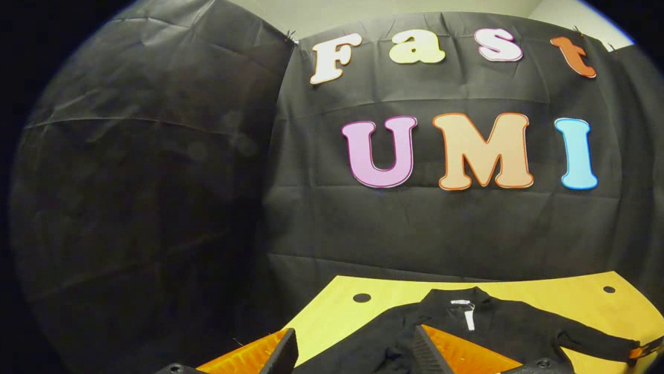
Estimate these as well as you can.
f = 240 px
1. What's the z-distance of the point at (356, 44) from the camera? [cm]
91.8cm
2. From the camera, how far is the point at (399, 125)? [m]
0.812m
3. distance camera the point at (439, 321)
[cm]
38.8cm
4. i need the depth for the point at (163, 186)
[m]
0.510m
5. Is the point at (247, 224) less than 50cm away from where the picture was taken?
No
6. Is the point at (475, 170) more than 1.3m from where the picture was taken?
No
